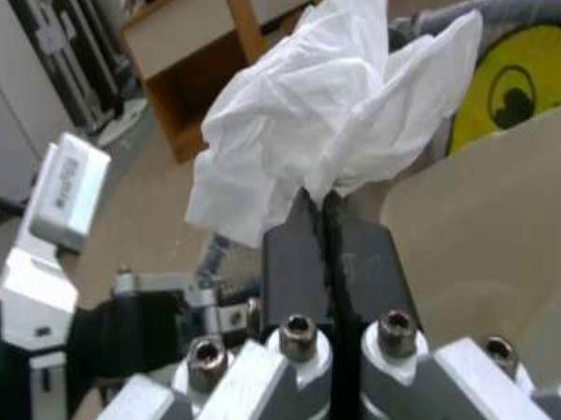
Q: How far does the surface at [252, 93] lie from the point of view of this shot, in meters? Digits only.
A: 0.152
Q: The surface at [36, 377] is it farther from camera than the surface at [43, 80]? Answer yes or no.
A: No.
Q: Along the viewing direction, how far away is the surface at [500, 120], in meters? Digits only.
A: 0.195
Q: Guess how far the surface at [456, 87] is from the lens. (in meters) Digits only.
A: 0.139
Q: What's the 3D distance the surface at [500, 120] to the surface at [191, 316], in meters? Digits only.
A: 0.154
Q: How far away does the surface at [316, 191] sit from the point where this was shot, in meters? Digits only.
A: 0.136
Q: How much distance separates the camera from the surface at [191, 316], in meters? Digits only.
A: 0.215
